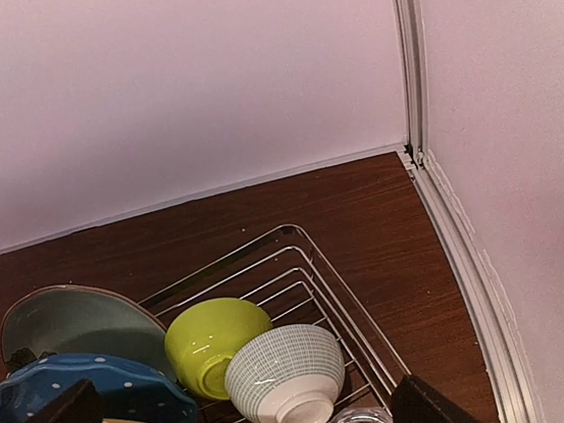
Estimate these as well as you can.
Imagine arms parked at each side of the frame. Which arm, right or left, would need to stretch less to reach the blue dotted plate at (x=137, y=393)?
Left

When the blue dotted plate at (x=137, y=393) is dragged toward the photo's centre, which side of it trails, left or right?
Left

